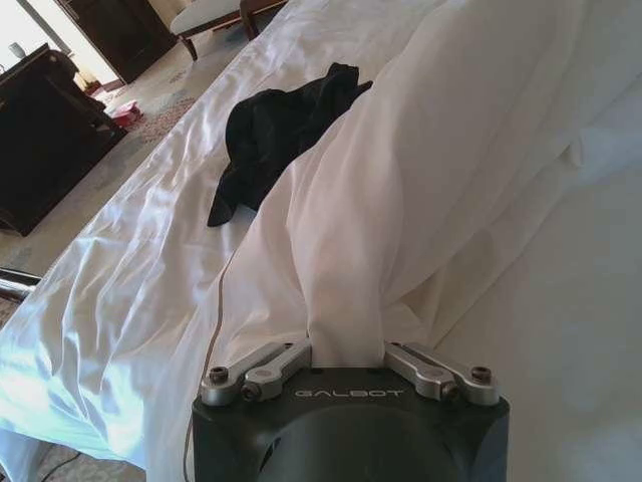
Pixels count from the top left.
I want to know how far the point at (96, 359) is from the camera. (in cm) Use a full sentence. The camera is separated from the point at (96, 359) by 52.4 cm.
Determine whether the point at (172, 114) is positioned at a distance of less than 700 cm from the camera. yes
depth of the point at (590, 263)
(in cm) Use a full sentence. The distance between the lens and the point at (590, 263) is 23.0 cm.
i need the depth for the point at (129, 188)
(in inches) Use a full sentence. The camera is separated from the point at (129, 188) by 33.7 in.
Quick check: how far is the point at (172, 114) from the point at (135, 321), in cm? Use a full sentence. The 3D distance between the point at (172, 114) and the point at (135, 321) comes to 295.3 cm.
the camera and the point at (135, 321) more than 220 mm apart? yes
